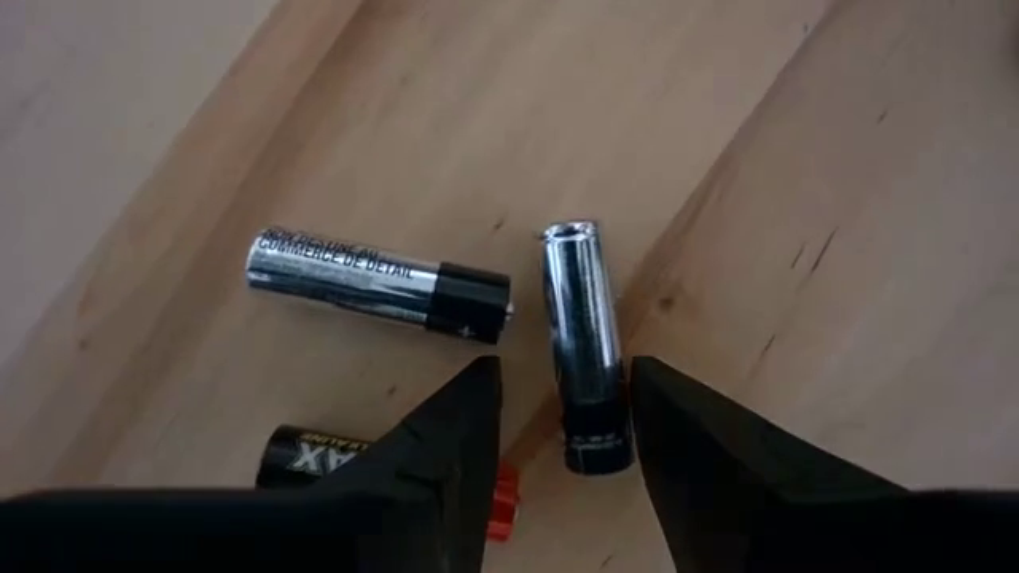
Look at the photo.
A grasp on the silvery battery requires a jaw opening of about 13mm.
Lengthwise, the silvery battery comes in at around 48mm.
